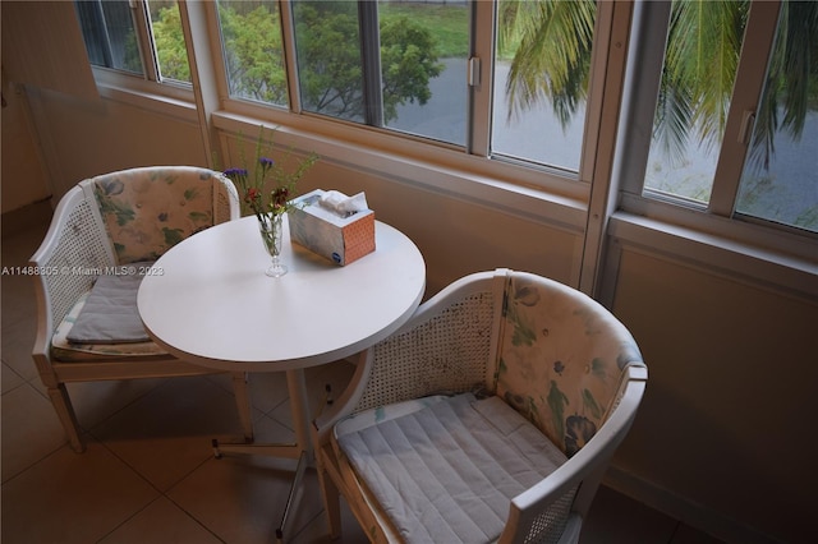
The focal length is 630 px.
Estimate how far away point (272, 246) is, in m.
1.645
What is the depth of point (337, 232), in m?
1.684
